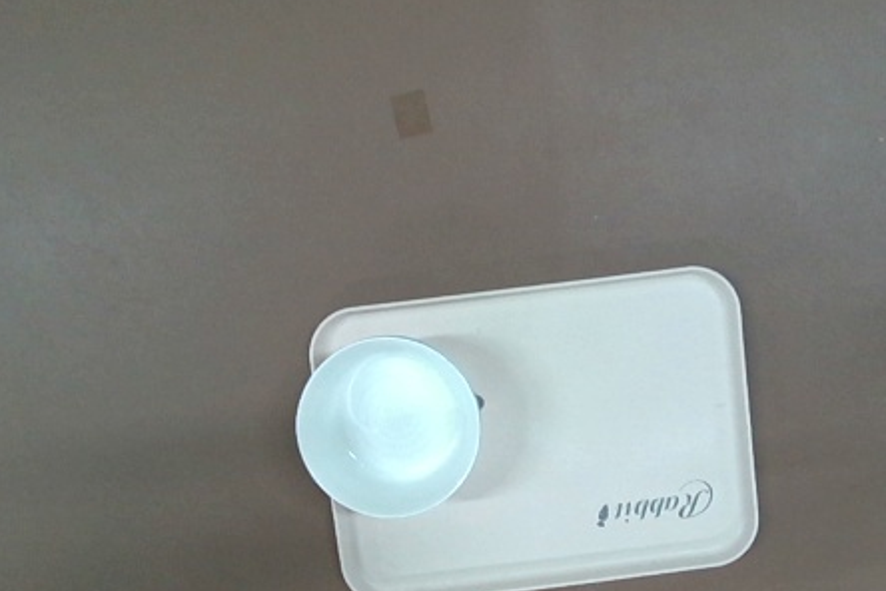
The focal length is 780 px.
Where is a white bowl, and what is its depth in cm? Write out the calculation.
Position in the image: (390, 414)
Opposite edges: (296, 427), (479, 427)
Apparent size = 479 − 296 = 183 px
Actual size ≈ 11.9 cm
Distance from the camera = focal length × actual size / apparent size = 780 × 11.9 / 183 = 50.7 cm
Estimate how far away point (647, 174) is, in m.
0.544
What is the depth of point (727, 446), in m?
0.564
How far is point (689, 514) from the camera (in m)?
0.568
